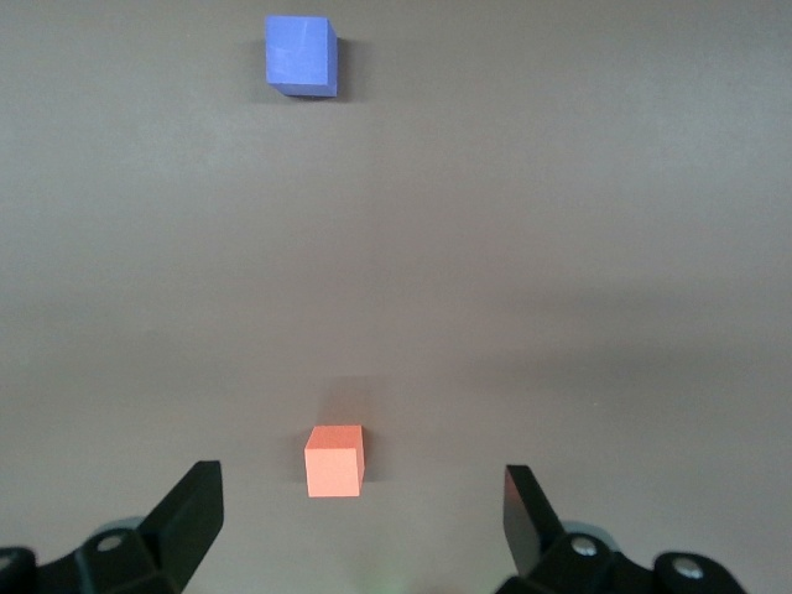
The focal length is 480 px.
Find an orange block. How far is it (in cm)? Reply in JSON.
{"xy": [334, 460], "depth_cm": 54.9}
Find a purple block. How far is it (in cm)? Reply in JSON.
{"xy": [301, 55], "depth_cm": 44.9}
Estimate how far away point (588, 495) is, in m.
0.61
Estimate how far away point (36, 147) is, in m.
0.53
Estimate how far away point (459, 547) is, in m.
0.63
